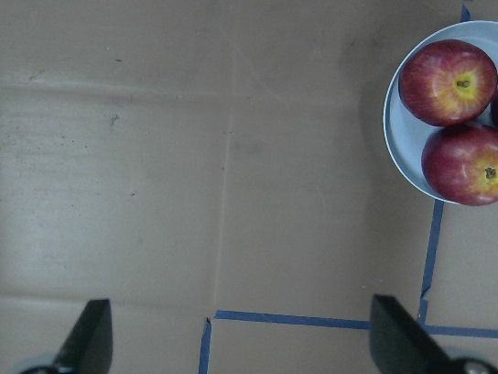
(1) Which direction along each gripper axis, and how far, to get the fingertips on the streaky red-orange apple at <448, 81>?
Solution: The move is 19.5 cm to the right, 10.0 cm up and 22.0 cm forward.
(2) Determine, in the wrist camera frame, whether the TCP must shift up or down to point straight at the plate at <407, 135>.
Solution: Up, in its own frame.
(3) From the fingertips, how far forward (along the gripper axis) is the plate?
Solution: 28.3 cm ahead.
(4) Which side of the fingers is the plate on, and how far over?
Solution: 19.1 cm to the right.
